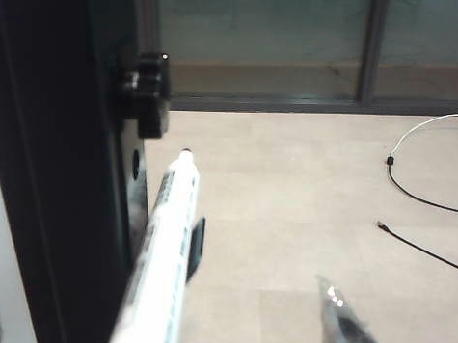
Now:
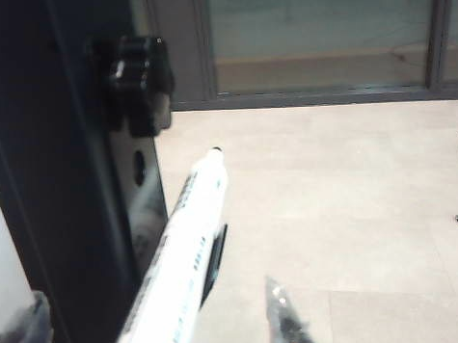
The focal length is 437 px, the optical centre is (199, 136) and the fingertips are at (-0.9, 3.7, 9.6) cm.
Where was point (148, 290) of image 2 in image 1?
[144, 271]
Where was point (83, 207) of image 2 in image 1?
[94, 196]
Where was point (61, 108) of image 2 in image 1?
[87, 110]
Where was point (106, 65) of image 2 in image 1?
[121, 74]
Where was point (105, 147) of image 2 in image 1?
[117, 145]
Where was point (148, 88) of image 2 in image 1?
[160, 97]
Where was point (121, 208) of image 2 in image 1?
[123, 199]
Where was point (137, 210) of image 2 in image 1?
[132, 202]
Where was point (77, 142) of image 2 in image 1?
[97, 139]
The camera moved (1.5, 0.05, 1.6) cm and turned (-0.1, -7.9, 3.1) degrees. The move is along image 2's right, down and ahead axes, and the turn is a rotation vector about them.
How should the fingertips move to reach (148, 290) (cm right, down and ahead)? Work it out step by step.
Match in image 1: (144, 271)
Lens distortion: small
Without the rotation = (144, 271) rotated by (0.1, 7.9, -3.1) degrees = (212, 270)
Shift in x = 212 - 148 = 64 px
Pixels from centre = 212 - 199 = 13 px
Depth = (focal length * move right - pixels from centre * move ahead) / shift = (437 * 1.5 - 13 * 1.6) / 64 = (655.5 - 20.8) / 64 = 634.7 / 64 = 9.9 cm
Right of the camera = (x - centre x) * depth / focal length = (148 - 199) * 9.9 / 437 = -1.2 cm
Down from the camera = (y - centre y) * depth / focal length = (290 - 136) * 9.9 / 437 = 3.5 cm
Offset = (right, down, depth) - fingertips = (-1.2, 3.5, 9.9) - (-0.9, 3.7, 9.6) = (-0.3, -0.2, 0.3) cm
Would the fingertips close on that exact spot? yes
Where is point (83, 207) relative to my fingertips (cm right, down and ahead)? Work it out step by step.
Match in image 1: (94, 196)
Lens distortion: small
Without the rotation = (94, 196) rotated by (0.1, 7.9, -3.1) degrees = (159, 198)
Shift in x = 159 - 83 = 76 px
Pixels from centre = 159 - 199 = -40 px
Depth = (focal length * move right - pixels from centre * move ahead) / shift = (437 * 1.5 - (-40) * 1.6) / 76 = (655.5 - (-64)) / 76 = 719.5 / 76 = 9.5 cm
Right of the camera = (x - centre x) * depth / focal length = (83 - 199) * 9.5 / 437 = -2.5 cm
Down from the camera = (y - centre y) * depth / focal length = (207 - 136) * 9.5 / 437 = 1.5 cm
Offset = (right, down, depth) - fingertips = (-2.5, 1.5, 9.5) - (-0.9, 3.7, 9.6) = (-1.6, -2.2, -0.1) cm
Would the fingertips close on that exact spot? no
